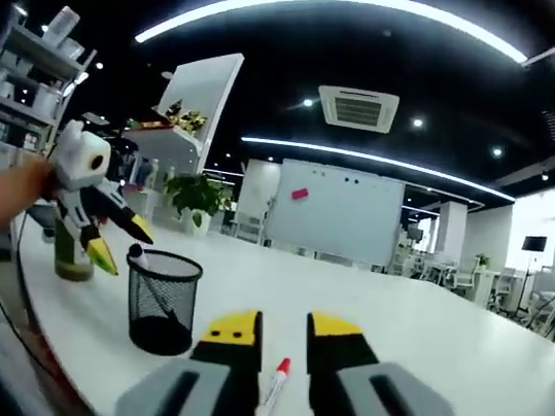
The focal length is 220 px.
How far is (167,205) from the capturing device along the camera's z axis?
1043 mm

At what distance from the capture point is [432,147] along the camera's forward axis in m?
3.108

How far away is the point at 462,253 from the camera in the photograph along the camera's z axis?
4.639m

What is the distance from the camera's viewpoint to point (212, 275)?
0.503 meters

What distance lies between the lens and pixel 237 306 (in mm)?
361

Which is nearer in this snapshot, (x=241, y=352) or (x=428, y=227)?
(x=241, y=352)

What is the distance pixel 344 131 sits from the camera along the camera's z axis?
144.84 inches

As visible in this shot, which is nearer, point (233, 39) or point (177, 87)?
point (177, 87)

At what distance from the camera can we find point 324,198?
1.456 metres

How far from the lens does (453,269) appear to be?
8.904ft

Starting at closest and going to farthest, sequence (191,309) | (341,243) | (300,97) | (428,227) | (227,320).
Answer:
(227,320)
(191,309)
(341,243)
(300,97)
(428,227)

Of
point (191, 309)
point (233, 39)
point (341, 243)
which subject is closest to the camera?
point (191, 309)

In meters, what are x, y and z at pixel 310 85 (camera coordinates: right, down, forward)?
(0.457, -1.759, 2.744)

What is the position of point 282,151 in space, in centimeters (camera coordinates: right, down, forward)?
(12.0, -136.3, 515.0)

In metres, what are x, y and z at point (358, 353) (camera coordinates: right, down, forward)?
(0.029, 0.053, 0.061)

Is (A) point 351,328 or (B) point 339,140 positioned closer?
(A) point 351,328

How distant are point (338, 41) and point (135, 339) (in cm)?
277.9

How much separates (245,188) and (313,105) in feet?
9.899

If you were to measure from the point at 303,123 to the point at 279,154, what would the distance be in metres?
1.614

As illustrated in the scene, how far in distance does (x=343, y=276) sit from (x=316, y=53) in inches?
99.96

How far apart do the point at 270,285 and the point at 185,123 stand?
1088 millimetres

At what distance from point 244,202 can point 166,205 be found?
4505mm

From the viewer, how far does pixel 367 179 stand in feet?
4.546
